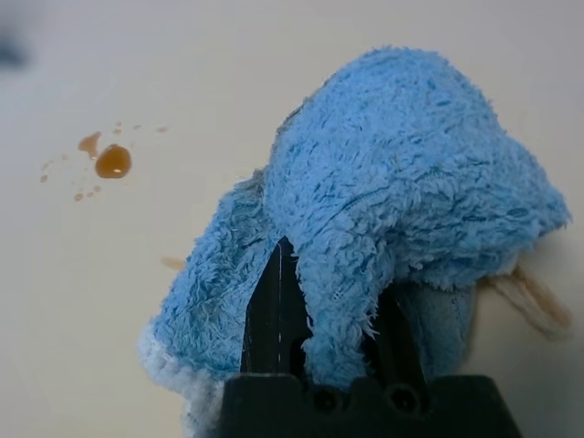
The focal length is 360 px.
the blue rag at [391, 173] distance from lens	0.08 meters
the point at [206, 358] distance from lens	0.10 meters
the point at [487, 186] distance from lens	0.08 meters
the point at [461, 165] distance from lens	0.08 meters
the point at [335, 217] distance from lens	0.08 meters
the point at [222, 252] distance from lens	0.12 meters
